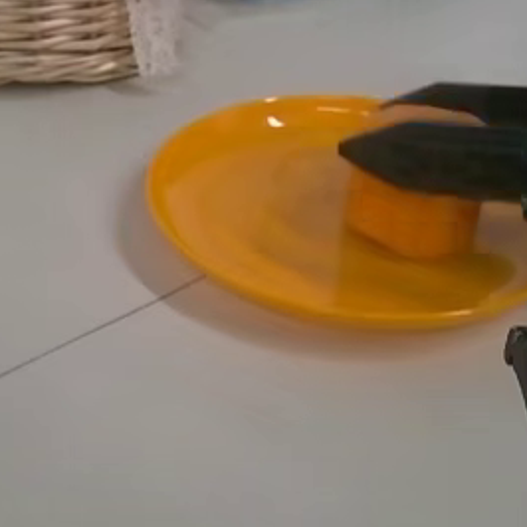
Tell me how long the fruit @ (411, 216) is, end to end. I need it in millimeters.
Estimated 54mm.
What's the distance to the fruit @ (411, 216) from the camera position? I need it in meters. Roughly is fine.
It's 0.31m away.
